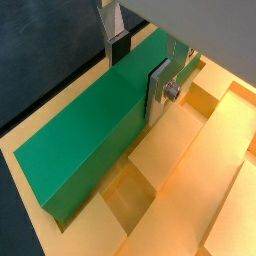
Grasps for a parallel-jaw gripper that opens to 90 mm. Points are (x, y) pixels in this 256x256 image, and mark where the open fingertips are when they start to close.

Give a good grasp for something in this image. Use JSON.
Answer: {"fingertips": [[143, 124], [192, 171]]}

